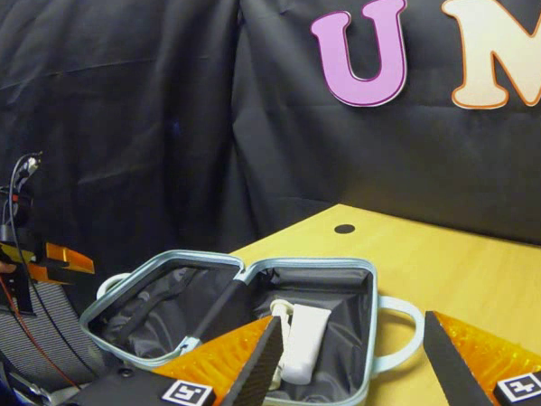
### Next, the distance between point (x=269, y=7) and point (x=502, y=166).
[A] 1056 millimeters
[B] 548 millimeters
A

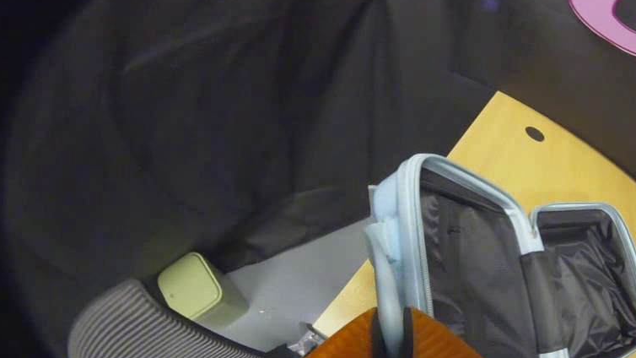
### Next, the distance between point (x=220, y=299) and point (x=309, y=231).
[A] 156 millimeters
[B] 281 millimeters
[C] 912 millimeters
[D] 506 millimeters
D

